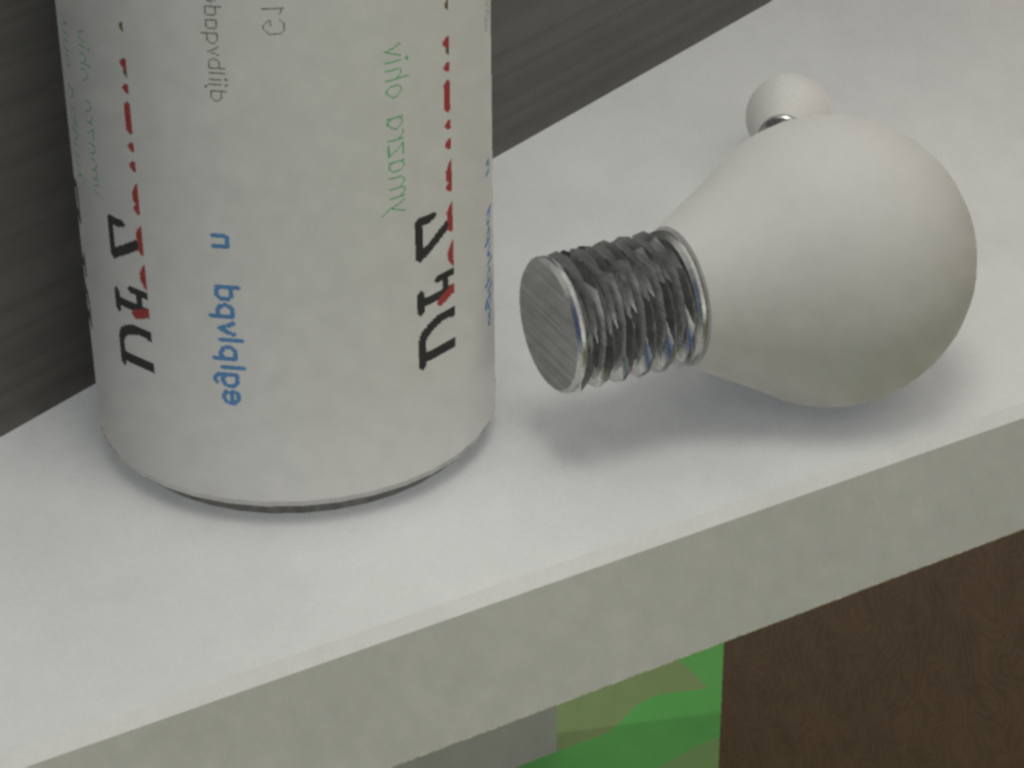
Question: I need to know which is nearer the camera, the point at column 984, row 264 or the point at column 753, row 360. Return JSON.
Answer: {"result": "point at column 753, row 360"}

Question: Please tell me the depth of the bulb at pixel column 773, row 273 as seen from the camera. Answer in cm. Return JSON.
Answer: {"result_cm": 42.2}

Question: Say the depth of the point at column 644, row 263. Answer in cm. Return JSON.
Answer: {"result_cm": 42.5}

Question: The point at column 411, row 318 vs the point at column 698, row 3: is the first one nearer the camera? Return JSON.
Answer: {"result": true}

